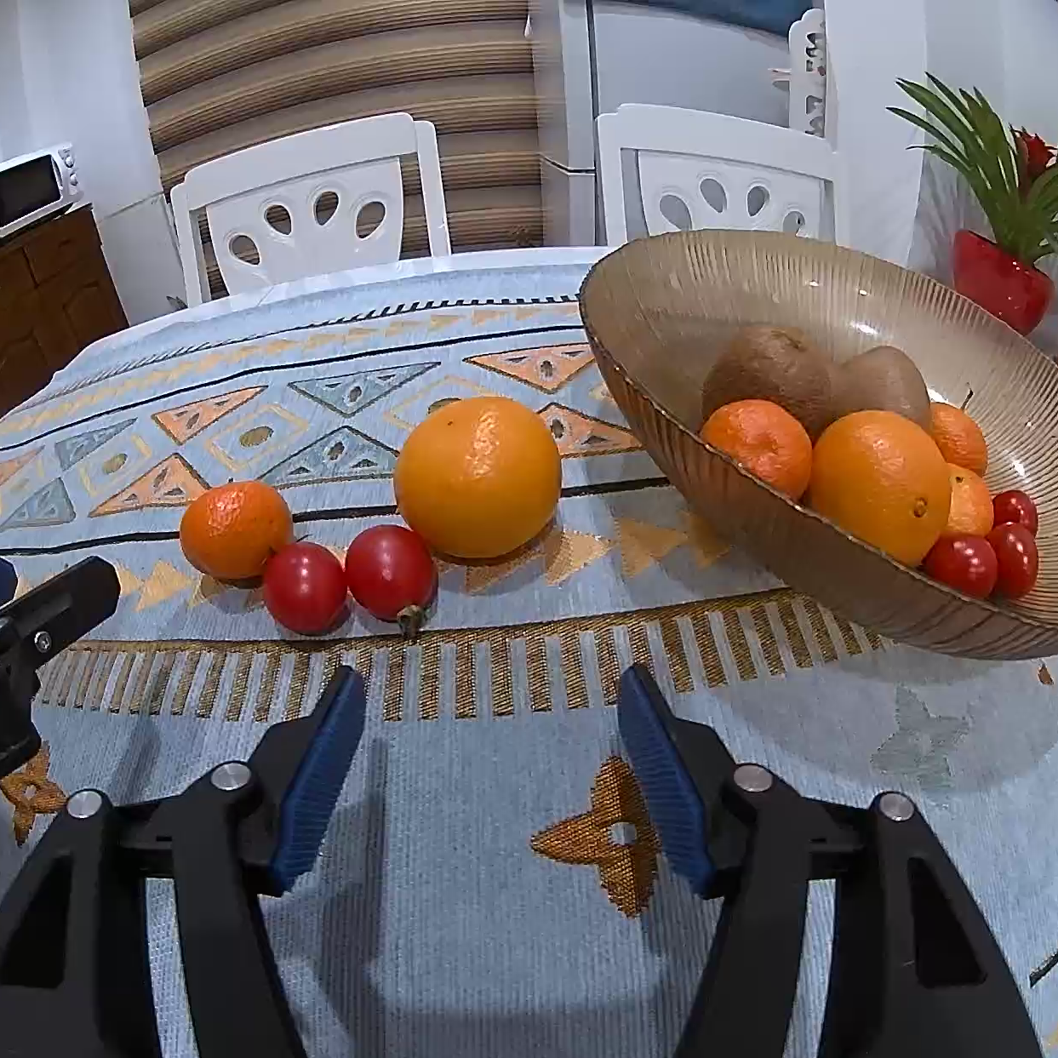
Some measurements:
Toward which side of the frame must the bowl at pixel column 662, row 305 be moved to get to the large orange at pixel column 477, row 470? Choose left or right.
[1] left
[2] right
[1]
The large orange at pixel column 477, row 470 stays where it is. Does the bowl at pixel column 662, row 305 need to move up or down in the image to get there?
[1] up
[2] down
[2]
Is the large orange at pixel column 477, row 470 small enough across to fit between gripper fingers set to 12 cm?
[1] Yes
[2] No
[1]
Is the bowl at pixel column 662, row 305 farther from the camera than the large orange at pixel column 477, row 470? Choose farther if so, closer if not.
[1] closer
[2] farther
[2]
